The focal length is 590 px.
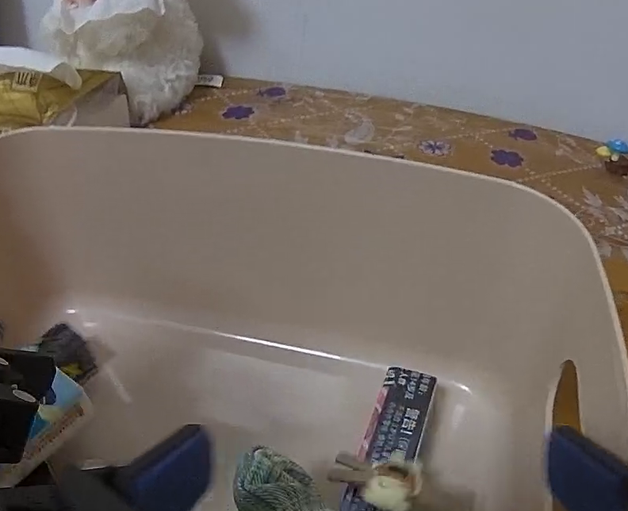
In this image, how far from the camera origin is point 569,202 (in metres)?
0.435

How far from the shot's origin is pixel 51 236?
307mm

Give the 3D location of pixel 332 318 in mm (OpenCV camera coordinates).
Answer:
(9, 31, 293)

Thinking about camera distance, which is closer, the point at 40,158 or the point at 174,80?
the point at 40,158

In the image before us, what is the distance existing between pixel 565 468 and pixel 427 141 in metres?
0.417

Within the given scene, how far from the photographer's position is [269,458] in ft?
0.644

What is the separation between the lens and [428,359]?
0.939 ft

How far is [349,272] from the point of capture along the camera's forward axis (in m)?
0.274

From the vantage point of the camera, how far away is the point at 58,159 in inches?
10.95

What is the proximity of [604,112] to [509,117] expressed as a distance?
0.095m

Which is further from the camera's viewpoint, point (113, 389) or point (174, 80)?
point (174, 80)

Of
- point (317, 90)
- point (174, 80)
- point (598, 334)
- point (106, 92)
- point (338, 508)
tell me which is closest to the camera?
point (598, 334)

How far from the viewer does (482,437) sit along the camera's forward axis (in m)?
0.259

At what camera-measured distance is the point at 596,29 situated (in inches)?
18.26

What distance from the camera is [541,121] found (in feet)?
1.758

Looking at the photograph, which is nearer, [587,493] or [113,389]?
[587,493]

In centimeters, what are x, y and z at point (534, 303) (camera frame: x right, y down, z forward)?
(9.2, 2.0, 23.4)

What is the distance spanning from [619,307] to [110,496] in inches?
13.61

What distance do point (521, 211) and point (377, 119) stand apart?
32.5 centimetres

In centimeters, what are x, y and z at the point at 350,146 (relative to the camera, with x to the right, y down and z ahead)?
(3.0, -9.2, 49.3)

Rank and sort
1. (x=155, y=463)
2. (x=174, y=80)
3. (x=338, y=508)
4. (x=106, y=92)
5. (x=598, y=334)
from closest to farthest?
(x=155, y=463)
(x=598, y=334)
(x=338, y=508)
(x=106, y=92)
(x=174, y=80)

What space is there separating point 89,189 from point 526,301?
216 millimetres

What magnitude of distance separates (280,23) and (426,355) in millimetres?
405
